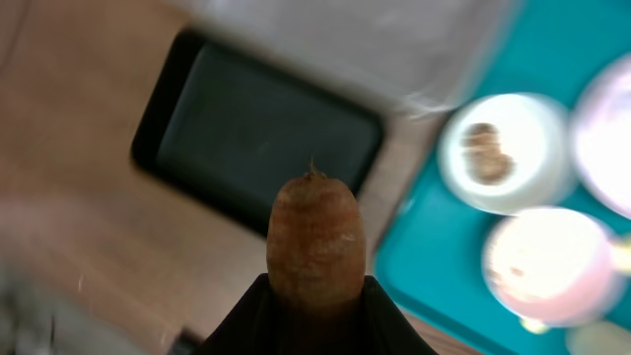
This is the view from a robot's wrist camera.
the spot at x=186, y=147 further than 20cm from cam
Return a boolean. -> true
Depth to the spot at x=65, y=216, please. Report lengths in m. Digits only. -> 0.456
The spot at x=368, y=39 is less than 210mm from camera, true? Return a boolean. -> false
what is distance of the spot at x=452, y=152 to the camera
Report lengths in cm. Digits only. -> 35.0
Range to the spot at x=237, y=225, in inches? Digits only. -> 16.4
